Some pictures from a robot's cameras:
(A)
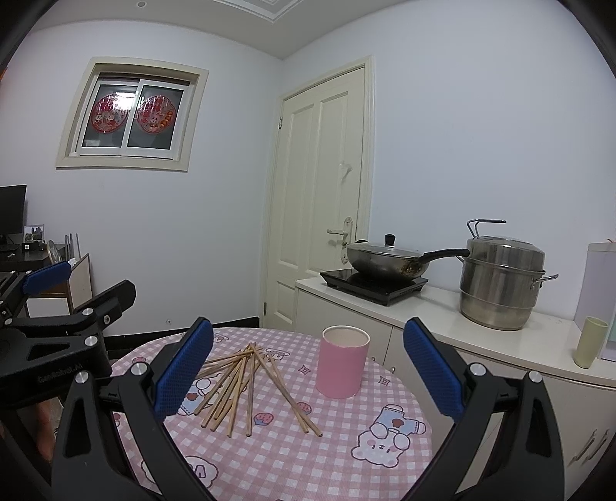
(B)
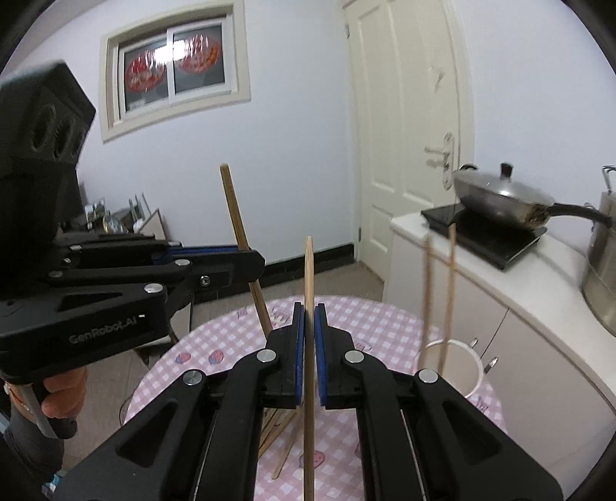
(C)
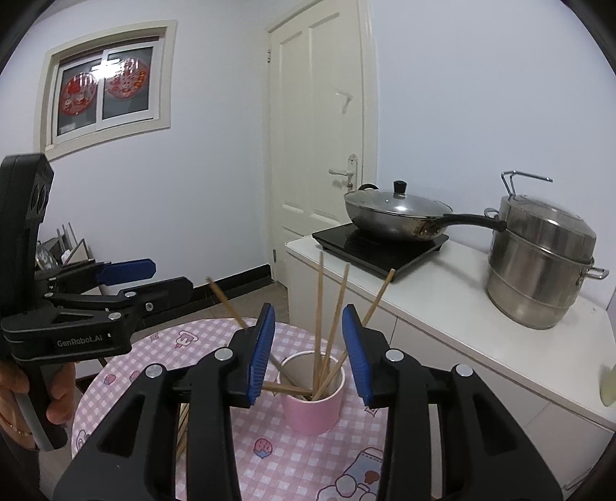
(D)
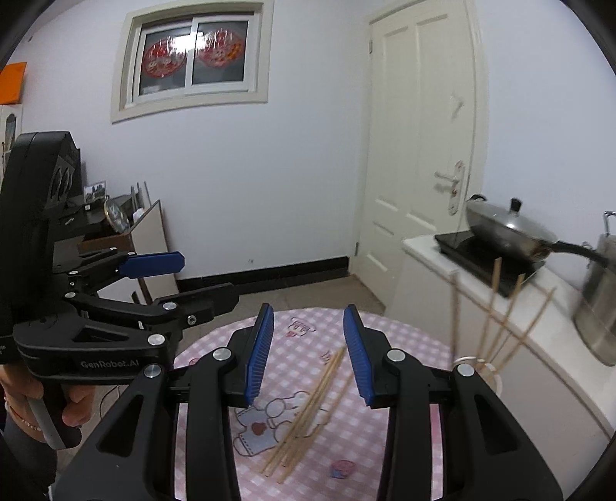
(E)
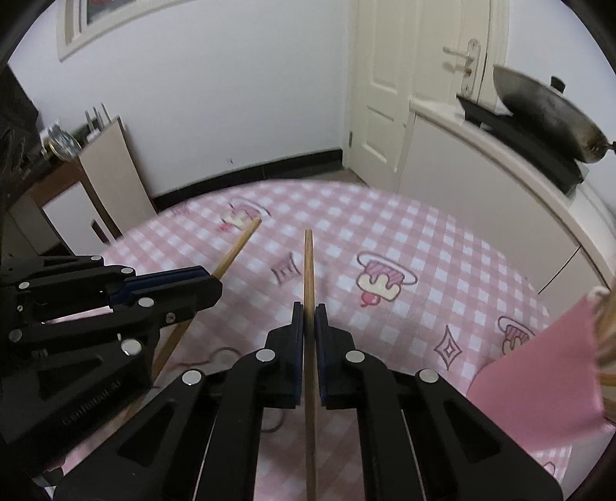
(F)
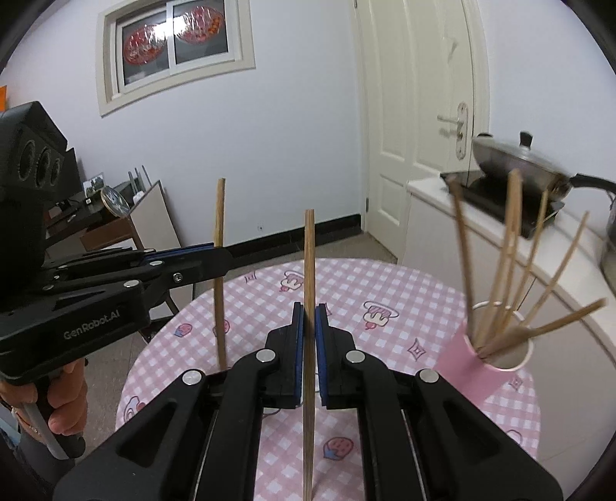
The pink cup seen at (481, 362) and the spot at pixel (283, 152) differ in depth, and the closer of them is the pink cup seen at (481, 362).
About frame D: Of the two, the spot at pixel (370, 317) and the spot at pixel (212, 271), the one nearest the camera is the spot at pixel (370, 317).
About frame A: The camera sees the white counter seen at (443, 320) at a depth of 555 mm.
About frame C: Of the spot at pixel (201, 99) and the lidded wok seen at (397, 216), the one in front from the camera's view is the lidded wok seen at (397, 216).
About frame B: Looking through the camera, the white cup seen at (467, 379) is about 191 mm away.
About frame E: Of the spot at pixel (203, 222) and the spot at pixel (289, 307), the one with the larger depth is the spot at pixel (203, 222).
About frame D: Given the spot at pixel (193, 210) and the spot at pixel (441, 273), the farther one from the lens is the spot at pixel (193, 210).
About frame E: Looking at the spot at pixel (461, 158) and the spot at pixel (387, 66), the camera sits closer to the spot at pixel (461, 158).
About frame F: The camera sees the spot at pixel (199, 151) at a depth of 1278 mm.
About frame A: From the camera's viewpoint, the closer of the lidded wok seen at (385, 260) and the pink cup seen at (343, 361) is the pink cup.
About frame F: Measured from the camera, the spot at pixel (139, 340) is 1137 mm away.
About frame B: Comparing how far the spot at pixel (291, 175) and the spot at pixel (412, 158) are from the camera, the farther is the spot at pixel (291, 175).
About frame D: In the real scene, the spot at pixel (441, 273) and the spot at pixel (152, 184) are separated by 1578 mm, point to point.
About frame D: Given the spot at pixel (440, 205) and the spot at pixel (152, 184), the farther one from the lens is the spot at pixel (152, 184).
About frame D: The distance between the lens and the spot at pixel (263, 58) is 1127 mm.
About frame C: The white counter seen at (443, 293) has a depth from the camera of 465 mm.
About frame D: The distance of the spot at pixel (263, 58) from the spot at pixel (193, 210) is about 1099 mm.
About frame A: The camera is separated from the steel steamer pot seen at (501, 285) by 455 mm.
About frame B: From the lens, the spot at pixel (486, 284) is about 357 mm away.
